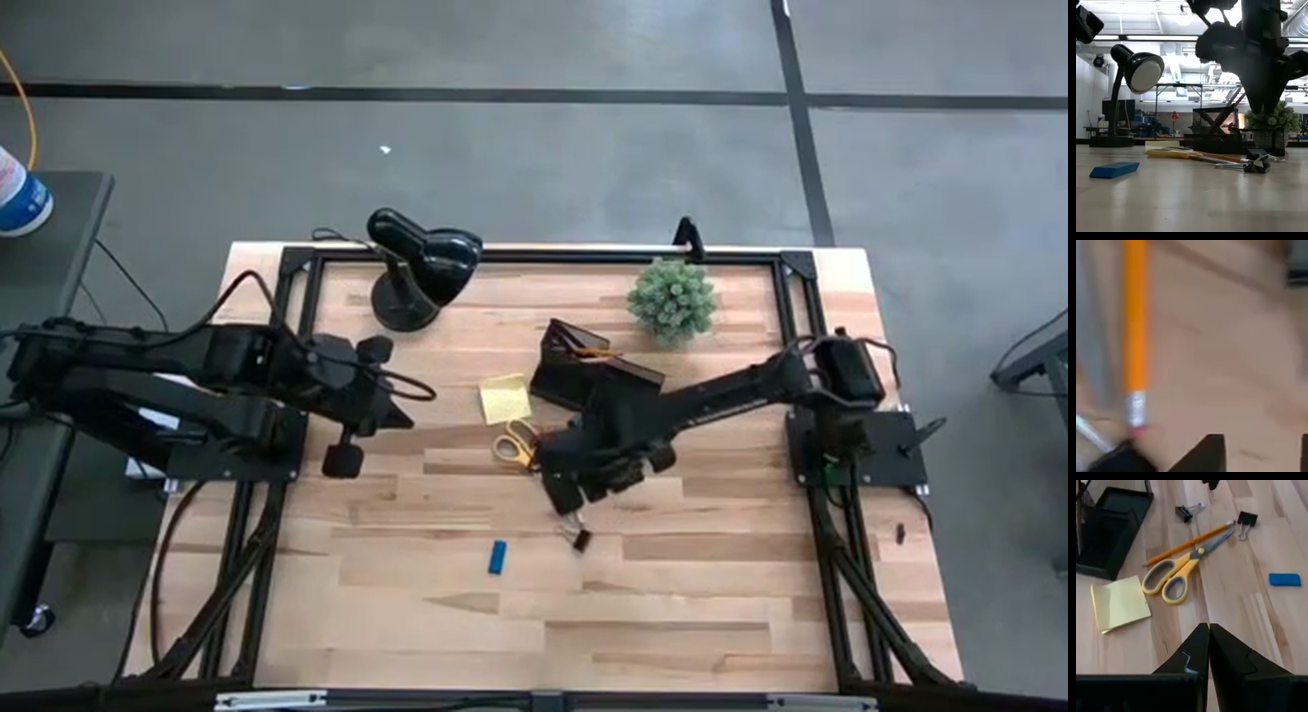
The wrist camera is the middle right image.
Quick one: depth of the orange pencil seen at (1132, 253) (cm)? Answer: 15.5 centimeters
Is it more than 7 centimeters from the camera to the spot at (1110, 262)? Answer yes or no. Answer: yes
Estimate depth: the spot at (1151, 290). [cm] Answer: 16.1 centimeters
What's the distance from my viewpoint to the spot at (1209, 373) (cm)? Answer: 17.0 centimeters
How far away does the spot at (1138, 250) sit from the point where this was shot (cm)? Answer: 15.4 centimeters
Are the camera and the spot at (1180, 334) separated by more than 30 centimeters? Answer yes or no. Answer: no
